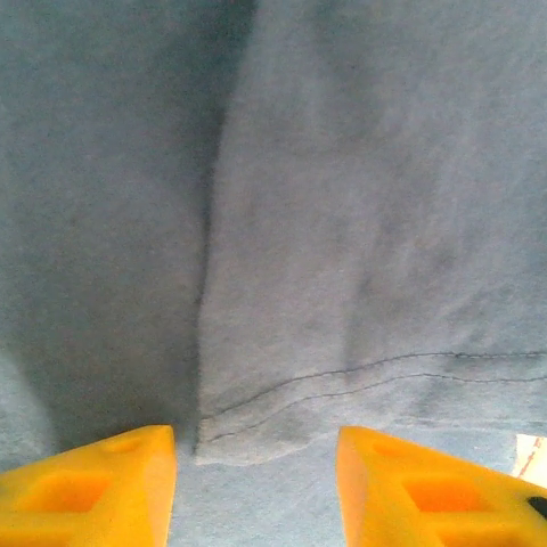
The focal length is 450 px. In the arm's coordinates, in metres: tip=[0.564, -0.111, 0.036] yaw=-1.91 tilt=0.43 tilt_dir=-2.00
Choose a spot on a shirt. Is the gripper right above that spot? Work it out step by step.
Shirt: at (385, 228)
Going straight down, the gripper lands at: (228, 407)
Gap right in the picture ≈ 0.036 m
Gap up in the picture ≈ 0.038 m
Picture right, in the arm's axes = (cos(yaw), sin(yaw)) = (cos(-1.91), sin(-1.91)) = (-0.333, -0.943)
Picture up, in the arm's axes = (-sin(yaw), cos(yaw)) = (0.943, -0.333)
Move = gap right × picture right + gap up × picture up = 0.036 × (-0.333, -0.943) + 0.038 × (0.943, -0.333) = (0.024, -0.047) m
Goal = tip + move = (0.564, -0.111) + (0.024, -0.047) = (0.588, -0.158) m
Length of the move = √(0.024² + (-0.047)²) = 0.053 m
Lined up (within 0.02 m)? 0.053 ≥ 0.02, so no
